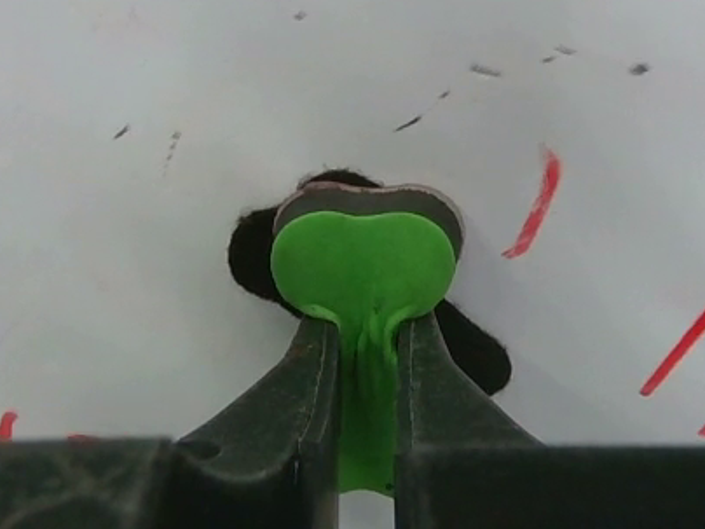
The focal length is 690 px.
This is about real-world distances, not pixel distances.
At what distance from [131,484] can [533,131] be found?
0.361ft

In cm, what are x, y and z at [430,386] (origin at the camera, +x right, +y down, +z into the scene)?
(1.1, 1.7, 9.7)

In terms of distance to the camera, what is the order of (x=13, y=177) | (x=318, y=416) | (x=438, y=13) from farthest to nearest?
(x=13, y=177) > (x=438, y=13) > (x=318, y=416)

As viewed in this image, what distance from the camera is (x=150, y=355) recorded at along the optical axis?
17.6cm

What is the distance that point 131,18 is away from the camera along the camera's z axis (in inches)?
5.13

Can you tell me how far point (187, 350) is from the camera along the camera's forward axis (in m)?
0.175

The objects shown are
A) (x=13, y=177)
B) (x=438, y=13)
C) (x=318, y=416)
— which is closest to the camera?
(x=318, y=416)

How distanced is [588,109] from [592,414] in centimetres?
7.4

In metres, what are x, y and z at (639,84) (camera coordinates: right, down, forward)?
(0.053, -0.033, 0.121)

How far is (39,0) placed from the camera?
0.132 meters

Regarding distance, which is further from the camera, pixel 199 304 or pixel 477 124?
pixel 199 304

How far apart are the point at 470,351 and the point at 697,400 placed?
55mm

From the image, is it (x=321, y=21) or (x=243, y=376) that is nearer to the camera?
(x=321, y=21)

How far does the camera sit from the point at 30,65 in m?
0.139

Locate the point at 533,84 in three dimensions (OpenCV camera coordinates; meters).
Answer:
(0.034, -0.034, 0.124)

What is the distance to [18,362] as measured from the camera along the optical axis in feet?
0.590

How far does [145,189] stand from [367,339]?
60 millimetres

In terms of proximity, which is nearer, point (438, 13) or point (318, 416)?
point (318, 416)

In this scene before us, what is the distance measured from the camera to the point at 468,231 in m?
0.140

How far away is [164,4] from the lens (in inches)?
5.05

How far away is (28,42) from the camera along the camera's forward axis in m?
0.137

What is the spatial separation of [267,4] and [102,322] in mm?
89
